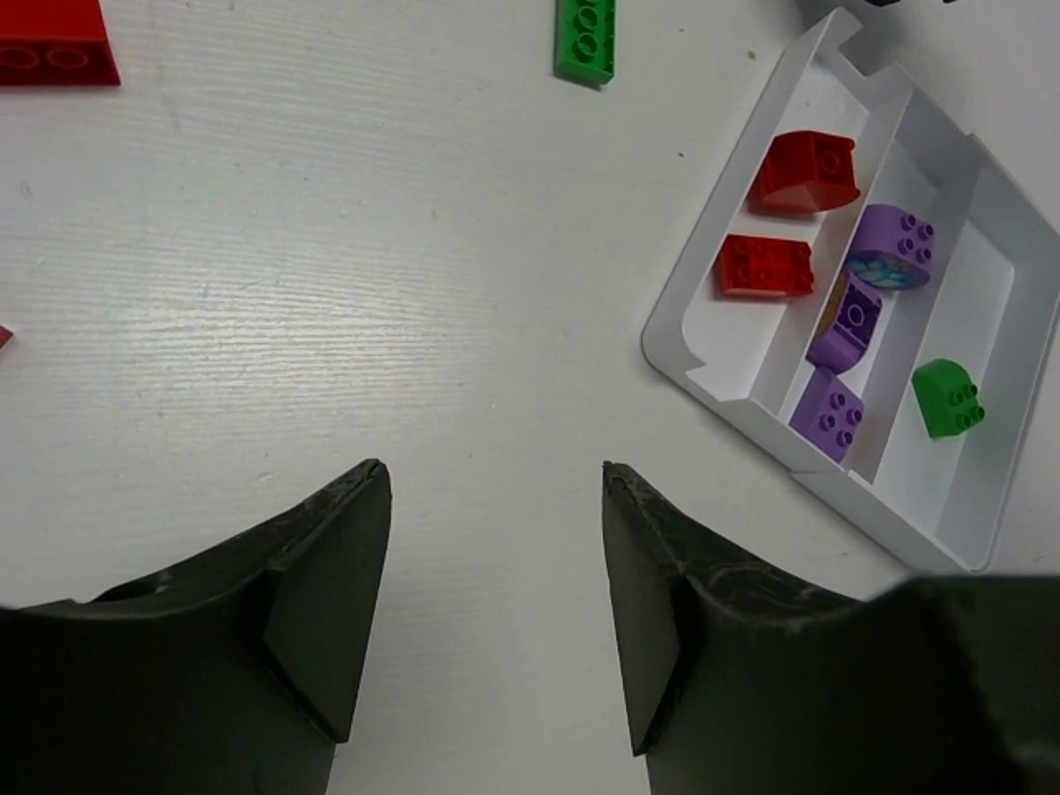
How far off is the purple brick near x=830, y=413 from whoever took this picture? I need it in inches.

15.1 in

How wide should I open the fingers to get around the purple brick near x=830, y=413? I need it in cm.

3.7 cm

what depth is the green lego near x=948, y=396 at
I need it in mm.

427 mm

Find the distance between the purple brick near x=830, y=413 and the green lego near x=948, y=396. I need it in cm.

11.1 cm

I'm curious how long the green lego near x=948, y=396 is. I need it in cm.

5.2 cm

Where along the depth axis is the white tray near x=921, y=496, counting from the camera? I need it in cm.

43.6 cm

